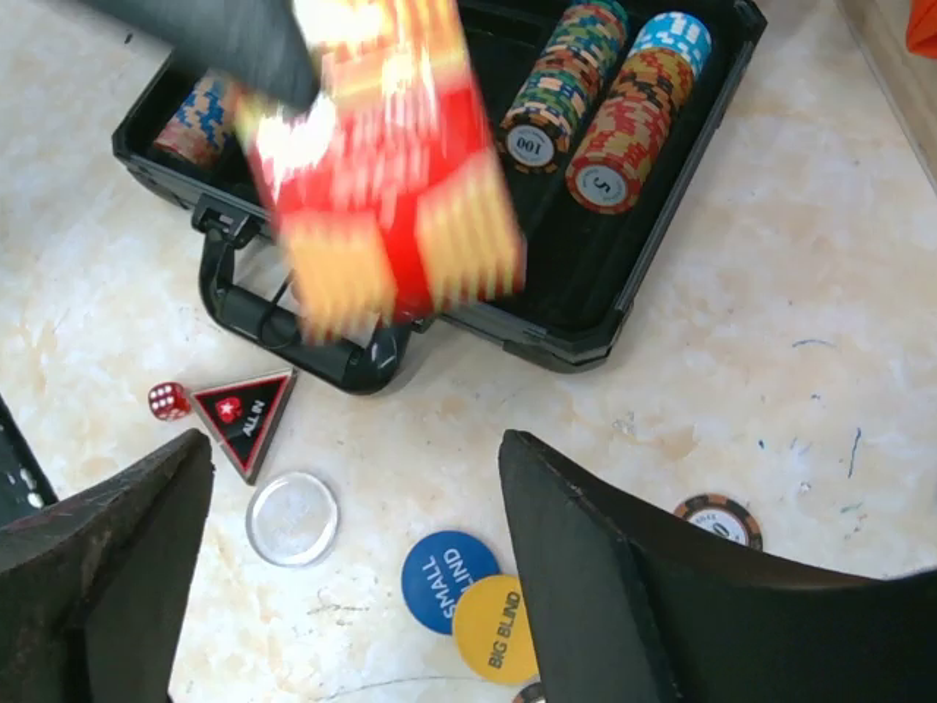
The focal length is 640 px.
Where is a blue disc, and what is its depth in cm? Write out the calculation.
Location: (451, 560)
Endpoints: (413, 615), (473, 538)
Size in pixels = √((473 - 413)² + (615 - 538)²) = 98 px
Real size ≈ 4.7 cm
Distance = focal length × real size / size in pixels = 640 × 4.7 / 98 = 30.7 cm
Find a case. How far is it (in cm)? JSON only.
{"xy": [555, 325], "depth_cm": 30.1}
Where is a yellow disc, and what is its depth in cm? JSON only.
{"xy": [491, 615], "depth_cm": 29.5}
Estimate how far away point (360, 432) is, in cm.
34.6
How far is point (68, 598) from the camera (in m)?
0.079
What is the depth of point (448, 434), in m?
0.336
